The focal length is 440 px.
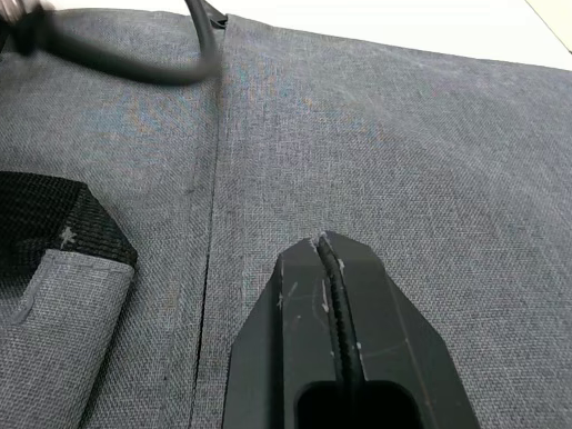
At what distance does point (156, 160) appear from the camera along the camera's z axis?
12.5cm

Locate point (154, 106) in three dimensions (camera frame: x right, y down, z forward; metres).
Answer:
(-0.042, -0.035, 0.139)

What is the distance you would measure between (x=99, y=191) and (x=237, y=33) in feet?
0.320

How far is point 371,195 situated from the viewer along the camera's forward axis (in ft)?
0.394

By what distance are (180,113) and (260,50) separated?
0.052 m

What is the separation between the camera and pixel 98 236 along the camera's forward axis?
0.099 meters

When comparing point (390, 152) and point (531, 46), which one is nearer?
point (390, 152)

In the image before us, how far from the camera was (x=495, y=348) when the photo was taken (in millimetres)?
94

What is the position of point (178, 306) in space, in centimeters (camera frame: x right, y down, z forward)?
(-2.4, 2.0, 9.7)

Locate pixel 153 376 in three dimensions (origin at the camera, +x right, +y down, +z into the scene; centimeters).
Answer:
(-2.7, 3.2, 8.7)

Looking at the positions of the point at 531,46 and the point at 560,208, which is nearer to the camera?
the point at 560,208

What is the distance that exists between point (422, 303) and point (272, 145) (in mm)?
62

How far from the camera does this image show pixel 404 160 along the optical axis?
132 millimetres

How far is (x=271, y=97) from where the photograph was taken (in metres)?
0.145

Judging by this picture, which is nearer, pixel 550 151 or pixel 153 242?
pixel 153 242

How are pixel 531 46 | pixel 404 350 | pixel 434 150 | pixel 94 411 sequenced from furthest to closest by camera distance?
pixel 531 46 → pixel 434 150 → pixel 94 411 → pixel 404 350

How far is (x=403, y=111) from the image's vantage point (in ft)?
0.506

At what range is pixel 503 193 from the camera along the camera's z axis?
129mm

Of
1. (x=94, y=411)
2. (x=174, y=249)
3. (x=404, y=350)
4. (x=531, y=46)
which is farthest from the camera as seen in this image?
(x=531, y=46)

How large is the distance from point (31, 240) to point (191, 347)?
43 millimetres

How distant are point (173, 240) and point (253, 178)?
0.029m

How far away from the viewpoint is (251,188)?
12.0 centimetres

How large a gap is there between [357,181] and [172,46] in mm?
93
